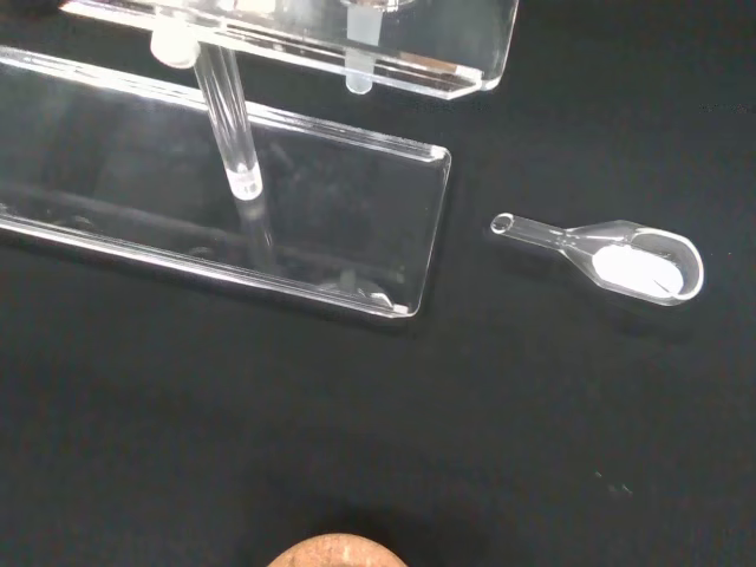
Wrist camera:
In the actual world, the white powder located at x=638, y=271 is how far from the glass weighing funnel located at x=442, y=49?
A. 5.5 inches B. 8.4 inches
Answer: B.
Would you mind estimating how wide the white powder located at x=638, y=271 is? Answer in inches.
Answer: 0.8 inches
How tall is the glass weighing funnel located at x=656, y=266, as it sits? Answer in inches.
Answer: 0.8 inches
